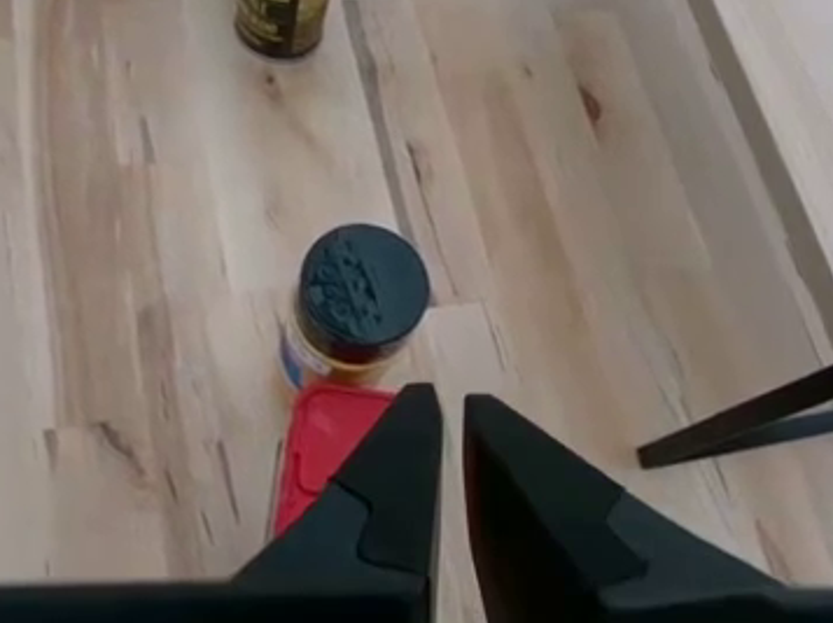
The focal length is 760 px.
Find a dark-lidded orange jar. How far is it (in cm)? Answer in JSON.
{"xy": [348, 325], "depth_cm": 25.0}
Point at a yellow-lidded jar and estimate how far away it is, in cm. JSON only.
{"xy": [292, 15], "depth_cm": 38.7}
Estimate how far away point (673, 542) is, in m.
0.064
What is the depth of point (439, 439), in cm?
8.8
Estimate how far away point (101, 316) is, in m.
0.346
